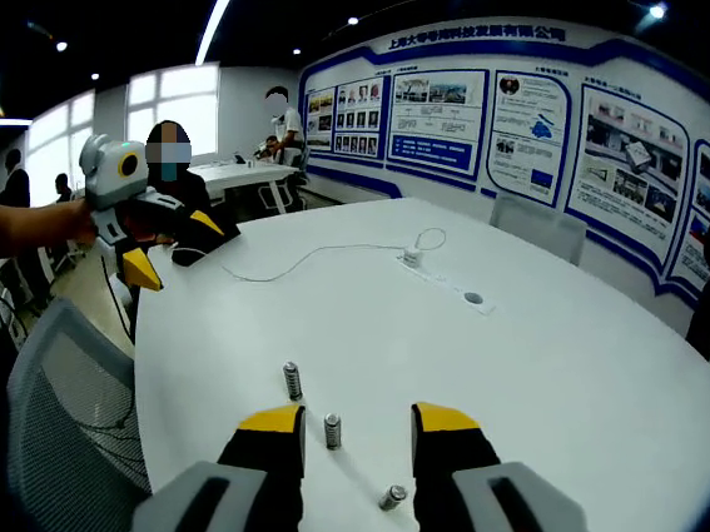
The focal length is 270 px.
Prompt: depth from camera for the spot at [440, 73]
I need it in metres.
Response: About 1.969 m

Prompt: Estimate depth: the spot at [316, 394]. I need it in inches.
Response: About 11.3 in

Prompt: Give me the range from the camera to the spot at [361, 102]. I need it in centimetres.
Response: About 295.3 cm

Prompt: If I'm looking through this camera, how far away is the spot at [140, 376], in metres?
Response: About 0.263 m

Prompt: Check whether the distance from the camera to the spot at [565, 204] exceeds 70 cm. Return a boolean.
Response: True

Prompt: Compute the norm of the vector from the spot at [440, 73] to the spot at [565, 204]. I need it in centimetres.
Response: About 166.7 cm

